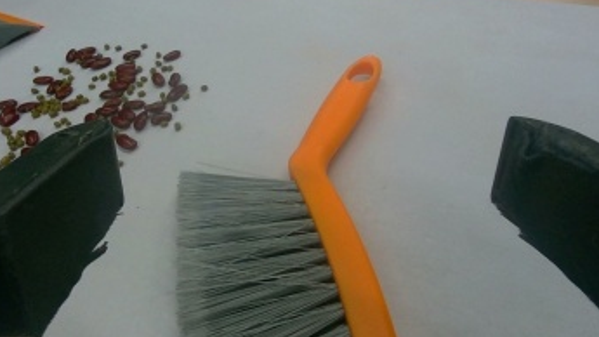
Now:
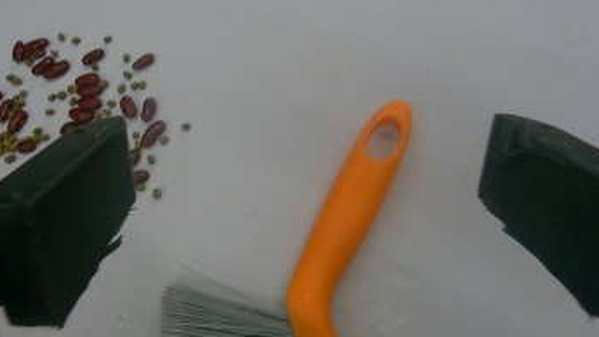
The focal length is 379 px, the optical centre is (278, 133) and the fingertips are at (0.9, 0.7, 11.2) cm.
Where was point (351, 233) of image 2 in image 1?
[341, 125]
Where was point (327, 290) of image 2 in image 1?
[325, 160]
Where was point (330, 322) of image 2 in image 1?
[330, 180]
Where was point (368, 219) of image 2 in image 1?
[354, 119]
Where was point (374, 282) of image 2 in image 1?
[363, 165]
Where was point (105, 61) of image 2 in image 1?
[141, 58]
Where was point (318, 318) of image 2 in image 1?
[319, 171]
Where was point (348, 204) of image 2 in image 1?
[337, 106]
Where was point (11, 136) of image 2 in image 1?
[56, 101]
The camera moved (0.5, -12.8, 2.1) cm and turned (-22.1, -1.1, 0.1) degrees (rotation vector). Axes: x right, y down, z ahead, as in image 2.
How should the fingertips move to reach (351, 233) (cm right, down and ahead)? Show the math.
In image 1: (341, 125)
Lens distortion: small
With the camera's turn undone = (341, 125) rotated by (22.1, 1.1, -0.1) degrees = (354, -31)
Shift in y = -31 - 233 = -264 px
Pixels from centre = -31 - 133 = -164 px
Depth = (focal length · move down - pixels from centre · move ahead) / shift = (379 · (-12.8) - (-164) · 2.1) / (-264) = (-4851.2 - (-344.4)) / (-264) = -4506.8 / (-264) = 17.1 cm
Right of the camera = (x - centre x) · depth / focal length = (351 - 278) · 17.1 / 379 = 3.3 cm
Down from the camera = (y - centre y) · depth / focal length = (233 - 133) · 17.1 / 379 = 4.5 cm
From the fingertips = (right, down, depth) - fingertips = (3.3, 4.5, 17.1) - (0.9, 0.7, 11.2) = (2.4, 3.8, 5.9) cm
Would closing now pinch that exact spot? no
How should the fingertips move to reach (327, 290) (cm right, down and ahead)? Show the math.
In image 1: (325, 160)
Lens distortion: small
With the camera's turn undone = (325, 160) rotated by (22.1, 1.1, -0.1) degrees = (335, 9)
Shift in y = 9 - 290 = -281 px
Pixels from centre = 9 - 133 = -124 px
Depth = (focal length · move down - pixels from centre · move ahead) / shift = (379 · (-12.8) - (-124) · 2.1) / (-281) = (-4851.2 - (-260.4)) / (-281) = -4590.8 / (-281) = 16.3 cm
Right of the camera = (x - centre x) · depth / focal length = (327 - 278) · 16.3 / 379 = 2.1 cm
Down from the camera = (y - centre y) · depth / focal length = (290 - 133) · 16.3 / 379 = 6.8 cm
From the fingertips = (right, down, depth) - fingertips = (2.1, 6.8, 16.3) - (0.9, 0.7, 11.2) = (1.2, 6.1, 5.1) cm
Would closing now pinch that exact spot? no
